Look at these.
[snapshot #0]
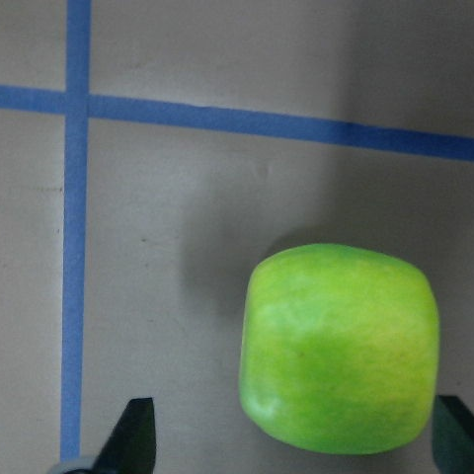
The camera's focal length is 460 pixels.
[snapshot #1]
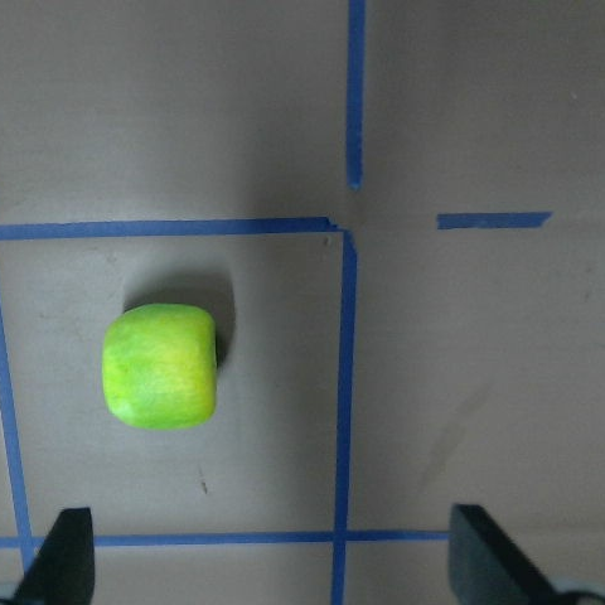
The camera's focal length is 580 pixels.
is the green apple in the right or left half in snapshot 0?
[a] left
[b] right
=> [b] right
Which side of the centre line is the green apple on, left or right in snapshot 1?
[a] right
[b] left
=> [b] left
